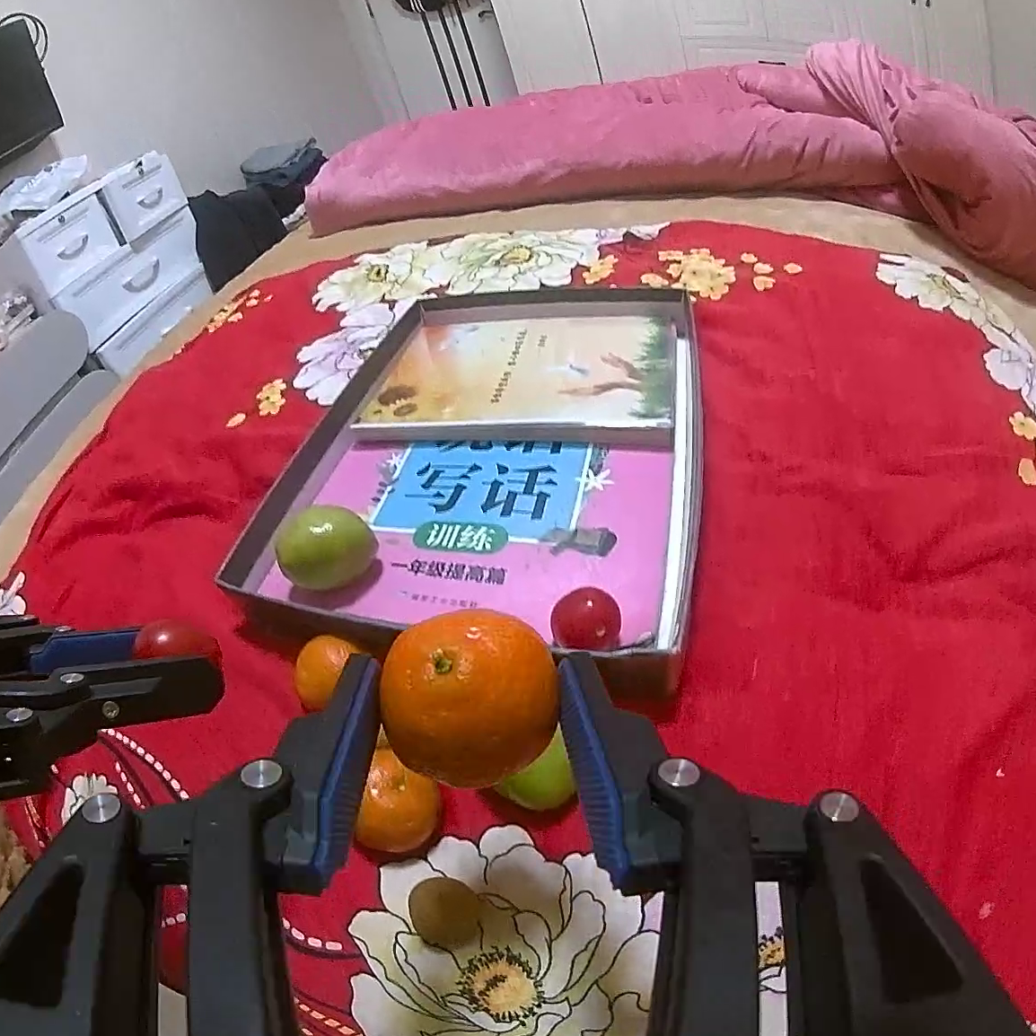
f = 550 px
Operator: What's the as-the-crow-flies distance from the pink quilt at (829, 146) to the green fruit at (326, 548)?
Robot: around 78.2 centimeters
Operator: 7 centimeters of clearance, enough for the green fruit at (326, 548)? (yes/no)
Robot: yes
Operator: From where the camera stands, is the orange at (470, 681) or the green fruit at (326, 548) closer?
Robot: the orange
